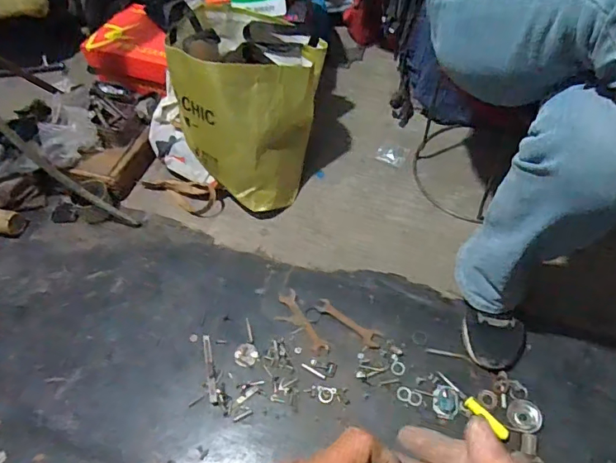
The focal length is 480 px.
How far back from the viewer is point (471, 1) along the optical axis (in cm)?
55.1

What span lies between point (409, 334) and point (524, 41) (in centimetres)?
45.7

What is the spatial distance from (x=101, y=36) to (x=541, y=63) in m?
0.99

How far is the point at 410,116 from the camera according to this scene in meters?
1.05

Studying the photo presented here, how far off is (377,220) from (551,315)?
33.9 cm

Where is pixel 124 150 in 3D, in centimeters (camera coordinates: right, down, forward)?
(-36.8, -16.2, 94.6)

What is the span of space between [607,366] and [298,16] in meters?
0.82

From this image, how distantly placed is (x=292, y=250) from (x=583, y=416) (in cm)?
52.8

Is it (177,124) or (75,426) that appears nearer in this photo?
(75,426)

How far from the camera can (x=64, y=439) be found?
68.3cm

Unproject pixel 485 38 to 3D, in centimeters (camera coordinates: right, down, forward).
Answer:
(20.5, -22.2, 55.9)

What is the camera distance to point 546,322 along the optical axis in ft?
2.52

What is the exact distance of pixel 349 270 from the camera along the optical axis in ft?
2.87

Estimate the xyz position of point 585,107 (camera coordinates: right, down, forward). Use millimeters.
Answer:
(262, -117, 458)

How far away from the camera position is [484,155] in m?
0.98

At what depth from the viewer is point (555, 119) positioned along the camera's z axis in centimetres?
49.2

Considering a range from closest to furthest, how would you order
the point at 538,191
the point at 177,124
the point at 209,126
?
the point at 538,191 → the point at 209,126 → the point at 177,124

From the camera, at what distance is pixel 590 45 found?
1.399 ft

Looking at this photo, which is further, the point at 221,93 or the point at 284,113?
the point at 284,113

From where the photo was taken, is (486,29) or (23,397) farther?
(23,397)

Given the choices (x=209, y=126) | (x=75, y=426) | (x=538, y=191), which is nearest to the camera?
(x=538, y=191)

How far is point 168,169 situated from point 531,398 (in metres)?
0.76

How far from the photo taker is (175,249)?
0.89 meters
